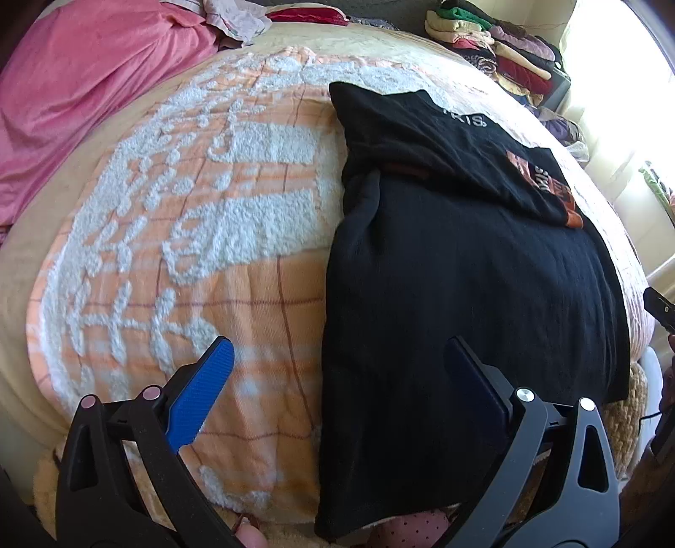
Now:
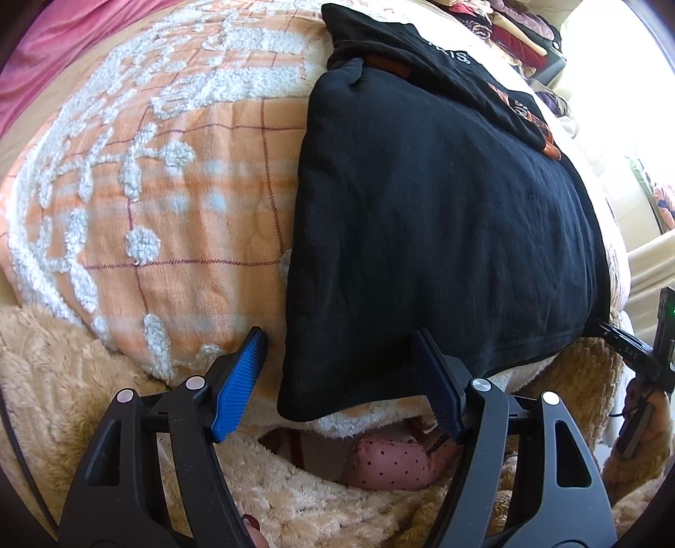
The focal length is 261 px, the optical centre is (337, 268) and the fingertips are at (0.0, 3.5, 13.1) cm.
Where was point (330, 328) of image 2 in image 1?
[353, 485]
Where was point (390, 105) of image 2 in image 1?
[410, 258]
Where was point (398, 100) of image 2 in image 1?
[420, 242]
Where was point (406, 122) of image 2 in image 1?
[427, 276]
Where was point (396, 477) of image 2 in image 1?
[417, 542]
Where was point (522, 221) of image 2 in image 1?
[540, 341]
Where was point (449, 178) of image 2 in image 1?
[470, 324]
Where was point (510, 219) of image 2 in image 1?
[527, 347]
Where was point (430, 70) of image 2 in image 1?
[450, 172]
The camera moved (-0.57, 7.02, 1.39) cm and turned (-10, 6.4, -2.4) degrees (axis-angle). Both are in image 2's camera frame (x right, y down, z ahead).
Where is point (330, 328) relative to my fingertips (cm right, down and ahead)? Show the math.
In image 1: (353, 485)
Lens distortion: too large to triangulate
Depth ≈ 10.7 cm
Right of the camera = (x − centre x) × depth / focal length = (330 − 337) × 10.7 / 261 = -0.3 cm
Down from the camera = (y − centre y) × depth / focal length = (328 − 268) × 10.7 / 261 = 2.5 cm
From the fingertips = (right, down, depth) − fingertips = (-0.3, 2.5, 10.7) − (0.0, 3.5, 13.1) = (-0.3, -1.0, -2.4) cm
Between the fingers? maybe
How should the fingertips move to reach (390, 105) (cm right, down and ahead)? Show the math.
In image 1: (410, 258)
Lens distortion: too large to triangulate
Depth ≈ 13.8 cm
Right of the camera ≈ 3.3 cm
Down from the camera ≈ -10.3 cm
From the fingertips = (right, down, depth) − fingertips = (3.3, -10.3, 13.8) − (0.0, 3.5, 13.1) = (3.3, -13.8, 0.7) cm
Between the fingers? no
